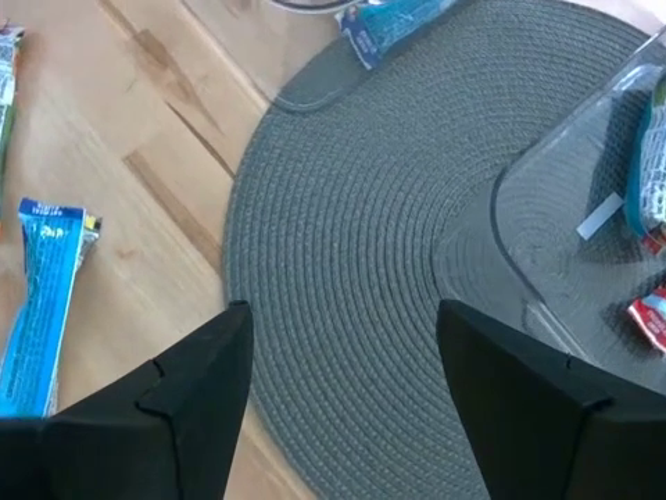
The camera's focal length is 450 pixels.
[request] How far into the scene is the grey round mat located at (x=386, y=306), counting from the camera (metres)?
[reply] 0.267
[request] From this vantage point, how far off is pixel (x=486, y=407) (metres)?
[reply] 0.085
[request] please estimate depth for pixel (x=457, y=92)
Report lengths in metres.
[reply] 0.300
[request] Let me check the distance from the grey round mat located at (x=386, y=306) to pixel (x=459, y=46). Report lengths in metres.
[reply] 0.182
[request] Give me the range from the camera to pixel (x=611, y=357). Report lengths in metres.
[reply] 0.275
